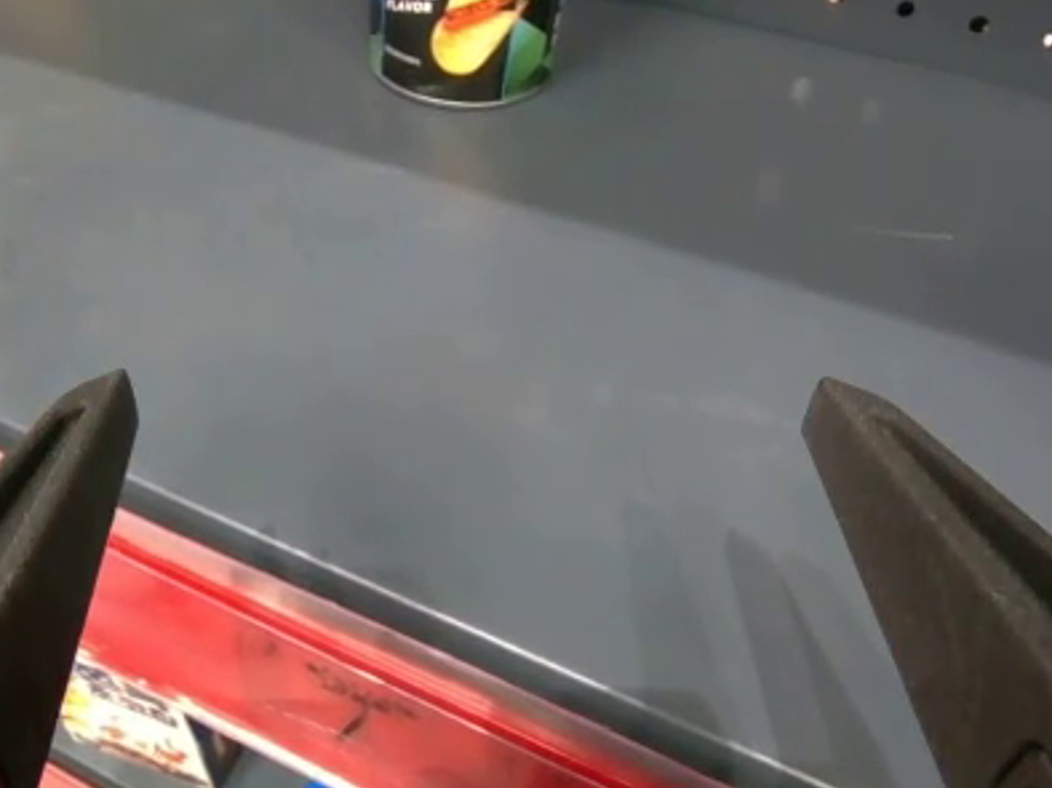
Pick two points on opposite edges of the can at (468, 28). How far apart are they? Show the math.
Physical size ≈ 6.0 cm
Endpoints: (372, 28), (556, 28)
Size in pixels = 556 - 372 = 184 px
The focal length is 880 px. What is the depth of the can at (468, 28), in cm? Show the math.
Distance = focal length · physical size / size in pixels = 880 · 6.0 / 184 = 28.7 cm
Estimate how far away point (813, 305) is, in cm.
22.5
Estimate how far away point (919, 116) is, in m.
0.275
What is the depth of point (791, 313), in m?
0.224
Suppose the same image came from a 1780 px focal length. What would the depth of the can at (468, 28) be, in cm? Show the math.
Distance = focal length · physical size / size in pixels = 1780 · 6.0 / 184 = 58.0 cm
